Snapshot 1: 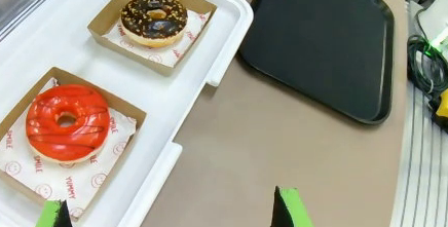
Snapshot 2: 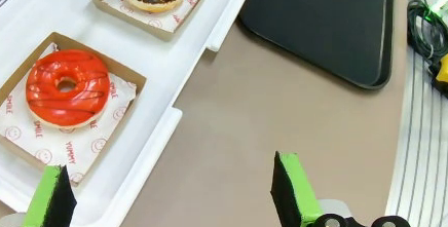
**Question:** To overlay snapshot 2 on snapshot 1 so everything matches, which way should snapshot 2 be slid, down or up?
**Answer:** down

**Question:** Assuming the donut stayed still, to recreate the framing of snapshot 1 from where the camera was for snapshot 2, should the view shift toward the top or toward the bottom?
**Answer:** toward the top

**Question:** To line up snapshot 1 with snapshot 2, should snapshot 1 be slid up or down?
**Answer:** up

